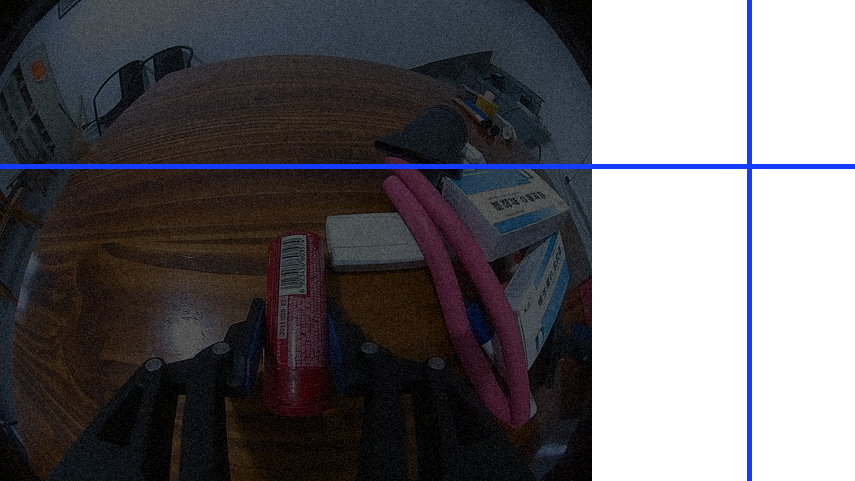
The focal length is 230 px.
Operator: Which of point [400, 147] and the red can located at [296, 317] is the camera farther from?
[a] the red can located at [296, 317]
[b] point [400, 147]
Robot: b
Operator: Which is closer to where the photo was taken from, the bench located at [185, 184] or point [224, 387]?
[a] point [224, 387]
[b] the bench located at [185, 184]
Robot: a
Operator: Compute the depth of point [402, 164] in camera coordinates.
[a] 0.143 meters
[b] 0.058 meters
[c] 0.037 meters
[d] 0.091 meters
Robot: a
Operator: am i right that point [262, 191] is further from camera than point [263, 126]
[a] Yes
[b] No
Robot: b
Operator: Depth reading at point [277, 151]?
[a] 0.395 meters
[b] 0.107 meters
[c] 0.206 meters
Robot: c
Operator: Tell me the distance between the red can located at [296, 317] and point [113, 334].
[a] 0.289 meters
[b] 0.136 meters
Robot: b
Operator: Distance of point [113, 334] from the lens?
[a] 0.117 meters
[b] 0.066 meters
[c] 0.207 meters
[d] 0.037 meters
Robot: a
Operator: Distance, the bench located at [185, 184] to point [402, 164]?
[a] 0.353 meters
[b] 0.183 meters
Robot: b
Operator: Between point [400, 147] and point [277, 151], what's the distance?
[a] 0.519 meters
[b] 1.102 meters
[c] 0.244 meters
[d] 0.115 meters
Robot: d
